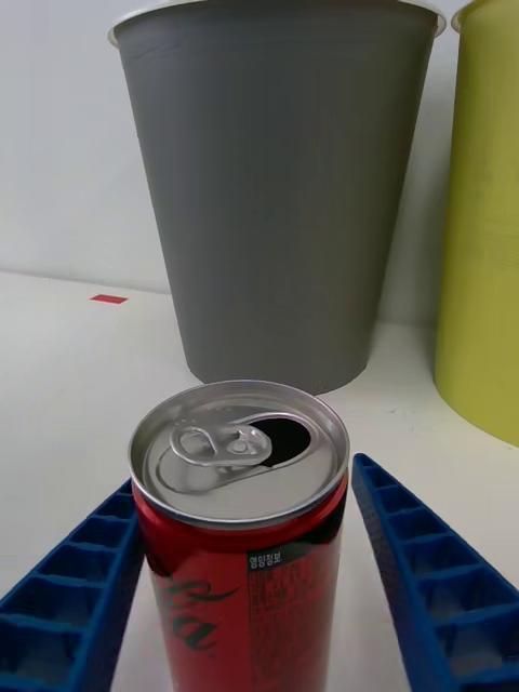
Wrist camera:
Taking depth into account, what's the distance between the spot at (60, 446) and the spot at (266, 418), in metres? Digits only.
0.197
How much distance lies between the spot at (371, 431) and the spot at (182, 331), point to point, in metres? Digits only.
0.157
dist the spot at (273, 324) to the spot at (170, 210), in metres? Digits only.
0.096
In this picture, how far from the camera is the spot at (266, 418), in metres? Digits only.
0.111
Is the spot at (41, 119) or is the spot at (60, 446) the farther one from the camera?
spot at (41, 119)
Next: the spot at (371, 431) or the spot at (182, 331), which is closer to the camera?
spot at (371, 431)
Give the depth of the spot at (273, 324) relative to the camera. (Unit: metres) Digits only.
0.276
